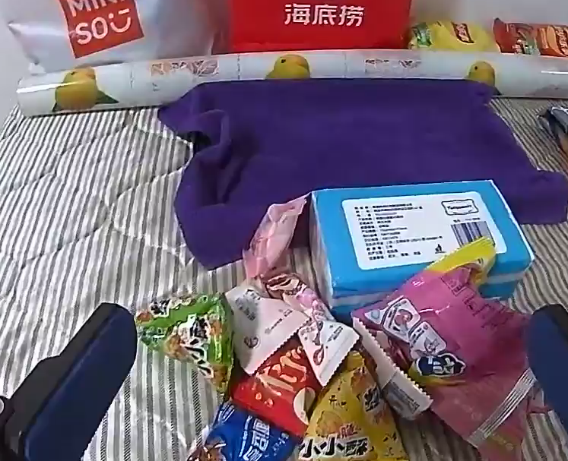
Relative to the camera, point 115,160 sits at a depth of 0.462 meters.
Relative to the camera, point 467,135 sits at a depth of 0.492 meters.
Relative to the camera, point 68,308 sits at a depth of 0.341 meters.
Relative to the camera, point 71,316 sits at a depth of 0.337 meters.
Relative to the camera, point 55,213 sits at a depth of 0.409 meters.
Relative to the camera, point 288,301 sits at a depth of 0.320 meters.
